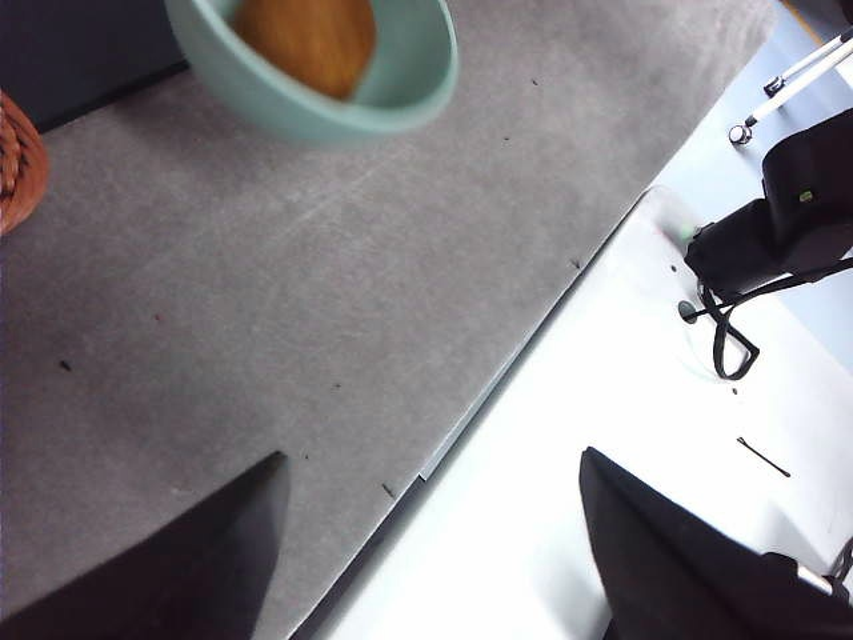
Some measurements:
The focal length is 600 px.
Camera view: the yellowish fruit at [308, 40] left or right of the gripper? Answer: Left
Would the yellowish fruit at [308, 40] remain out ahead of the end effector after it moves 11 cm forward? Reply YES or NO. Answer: YES
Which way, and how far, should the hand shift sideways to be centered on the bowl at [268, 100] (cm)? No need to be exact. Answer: Left: 7 cm
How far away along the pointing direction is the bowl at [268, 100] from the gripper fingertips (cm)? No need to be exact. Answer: 15 cm
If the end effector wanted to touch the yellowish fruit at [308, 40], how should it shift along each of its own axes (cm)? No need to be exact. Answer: Left: 6 cm / up: 9 cm / forward: 19 cm
